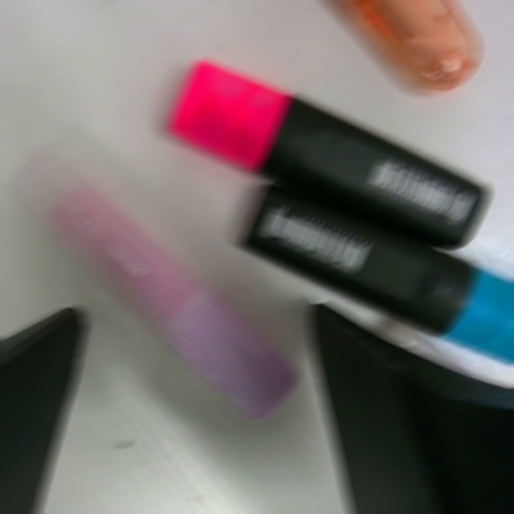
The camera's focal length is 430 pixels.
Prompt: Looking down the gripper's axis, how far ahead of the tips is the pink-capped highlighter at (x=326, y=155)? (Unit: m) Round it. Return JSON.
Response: {"result_m": 0.03}

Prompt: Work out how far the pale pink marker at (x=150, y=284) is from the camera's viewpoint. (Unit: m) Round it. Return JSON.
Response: {"result_m": 0.15}

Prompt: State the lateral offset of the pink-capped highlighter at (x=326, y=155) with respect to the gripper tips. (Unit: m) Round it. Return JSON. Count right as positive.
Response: {"right_m": 0.04}

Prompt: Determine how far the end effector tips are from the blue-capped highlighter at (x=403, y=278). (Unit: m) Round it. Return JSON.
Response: {"result_m": 0.07}

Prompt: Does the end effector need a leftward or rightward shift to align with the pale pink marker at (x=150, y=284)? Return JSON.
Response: {"result": "left"}

